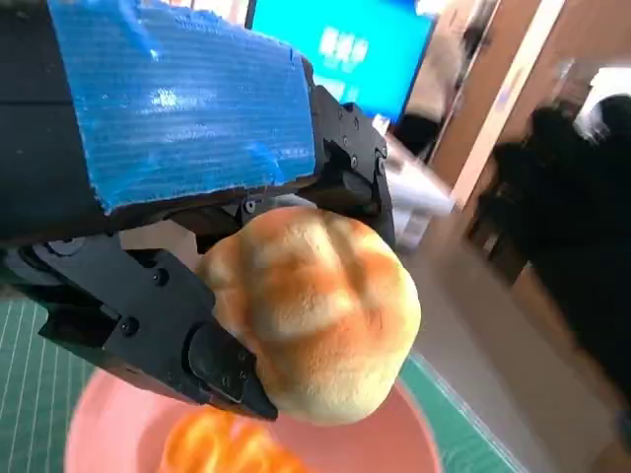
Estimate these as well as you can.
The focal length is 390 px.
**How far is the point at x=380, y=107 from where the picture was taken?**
1.273 m.

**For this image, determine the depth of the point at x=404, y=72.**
1.255 m.

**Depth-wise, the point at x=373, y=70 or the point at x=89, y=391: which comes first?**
The point at x=89, y=391.

